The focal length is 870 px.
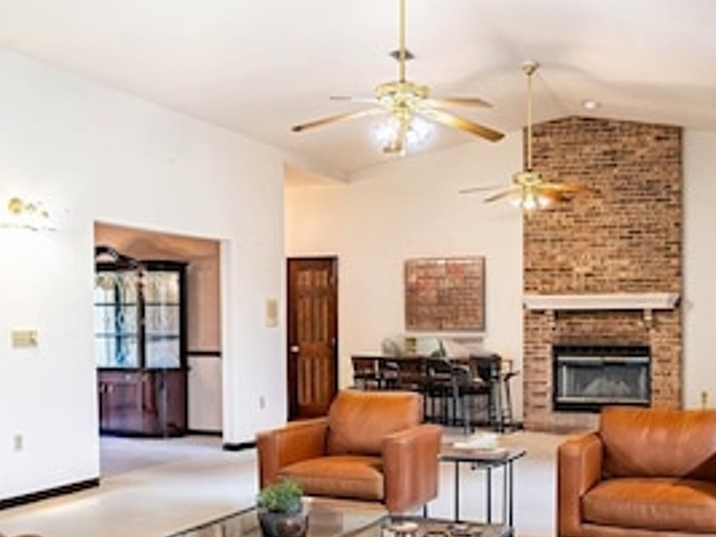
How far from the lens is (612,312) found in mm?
9383

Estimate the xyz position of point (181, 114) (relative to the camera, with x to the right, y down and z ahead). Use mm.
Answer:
(-1468, -1291, 7903)

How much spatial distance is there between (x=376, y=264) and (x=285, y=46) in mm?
4508

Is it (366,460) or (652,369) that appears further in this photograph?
(652,369)

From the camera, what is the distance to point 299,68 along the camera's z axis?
706cm

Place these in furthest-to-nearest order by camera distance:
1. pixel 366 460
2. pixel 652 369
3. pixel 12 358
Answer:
pixel 652 369, pixel 12 358, pixel 366 460

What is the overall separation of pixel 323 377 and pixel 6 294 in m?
5.32

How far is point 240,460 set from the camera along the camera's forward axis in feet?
26.5

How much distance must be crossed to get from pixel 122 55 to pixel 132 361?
444 cm

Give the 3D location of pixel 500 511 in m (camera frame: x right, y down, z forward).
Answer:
(0.94, 1.60, 5.53)

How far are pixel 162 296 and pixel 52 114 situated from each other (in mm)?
3673

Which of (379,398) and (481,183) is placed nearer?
(379,398)

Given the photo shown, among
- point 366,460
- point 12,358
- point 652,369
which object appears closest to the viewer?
point 366,460

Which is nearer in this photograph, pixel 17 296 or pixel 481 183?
pixel 17 296

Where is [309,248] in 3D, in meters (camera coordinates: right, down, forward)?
(-0.56, -0.23, 11.27)

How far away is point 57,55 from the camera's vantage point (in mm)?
6391

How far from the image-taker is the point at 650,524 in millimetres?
3947

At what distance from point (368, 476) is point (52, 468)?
2.74m

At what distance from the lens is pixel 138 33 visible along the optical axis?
6096 mm

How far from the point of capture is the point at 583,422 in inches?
368

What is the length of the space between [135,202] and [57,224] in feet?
2.70

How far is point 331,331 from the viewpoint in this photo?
36.1 ft

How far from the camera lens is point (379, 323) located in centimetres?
1068
